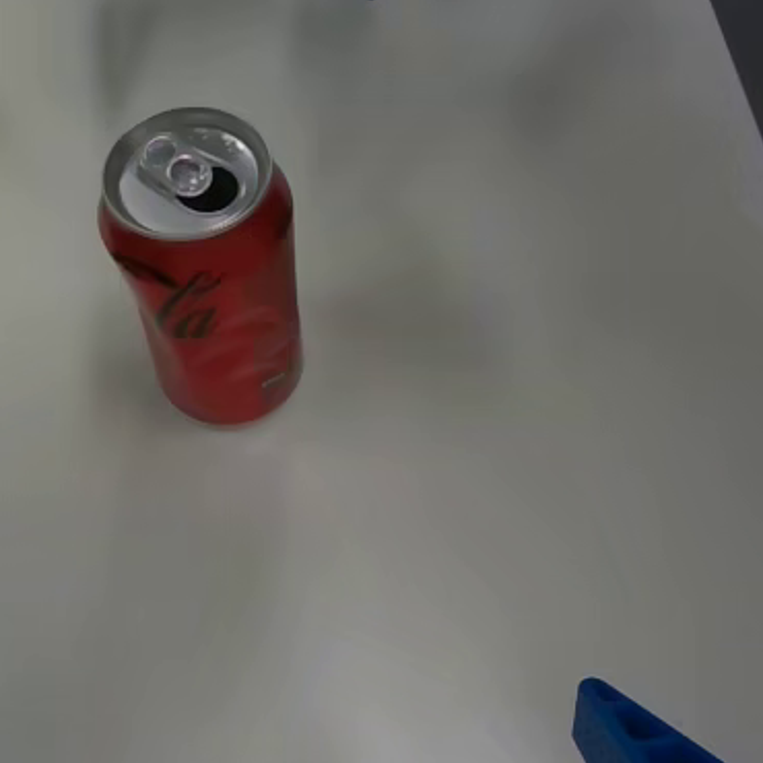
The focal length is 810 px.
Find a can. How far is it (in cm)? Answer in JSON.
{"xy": [203, 229], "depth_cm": 23.5}
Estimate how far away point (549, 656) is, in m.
0.296
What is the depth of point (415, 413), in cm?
33.7
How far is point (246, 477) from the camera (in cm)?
33.3
